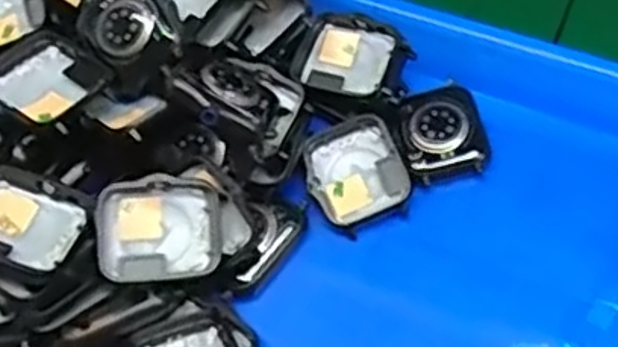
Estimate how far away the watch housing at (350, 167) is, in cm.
35.7
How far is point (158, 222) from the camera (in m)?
0.316
